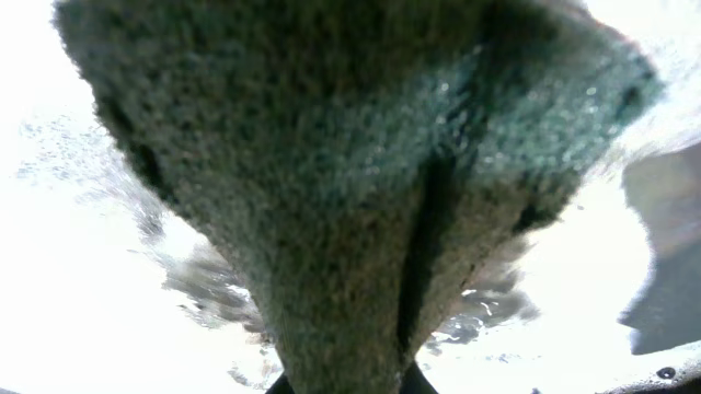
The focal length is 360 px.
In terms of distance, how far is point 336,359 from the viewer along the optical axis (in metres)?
0.061

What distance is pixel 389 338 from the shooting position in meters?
0.065

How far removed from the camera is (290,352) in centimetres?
6.4

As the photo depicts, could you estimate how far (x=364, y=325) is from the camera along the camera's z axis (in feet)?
0.203

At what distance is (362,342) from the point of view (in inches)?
2.44

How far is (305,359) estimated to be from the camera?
6.2cm
